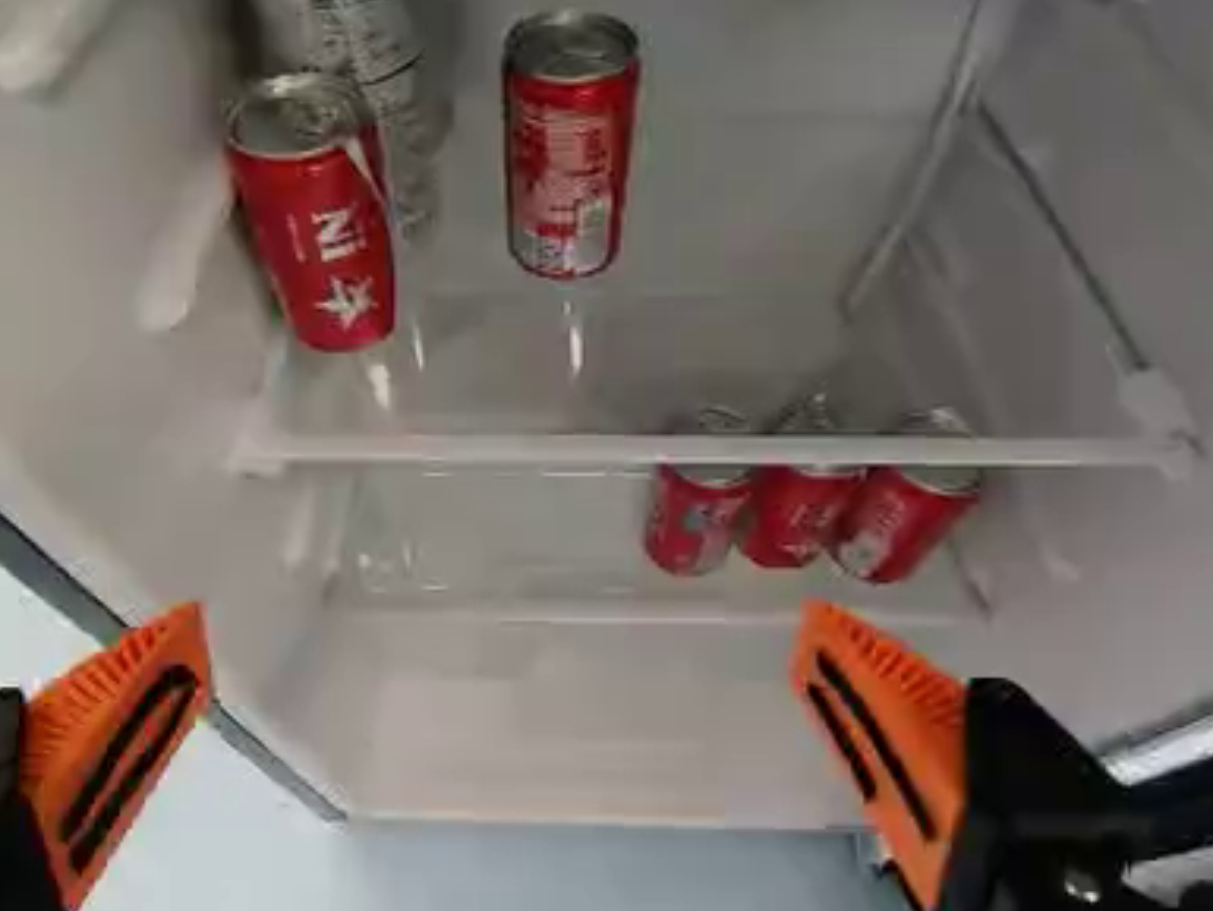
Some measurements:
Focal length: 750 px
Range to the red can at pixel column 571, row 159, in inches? 12.4 in
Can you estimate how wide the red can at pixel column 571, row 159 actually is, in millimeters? 53 mm
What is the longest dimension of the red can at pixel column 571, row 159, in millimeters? 110 mm
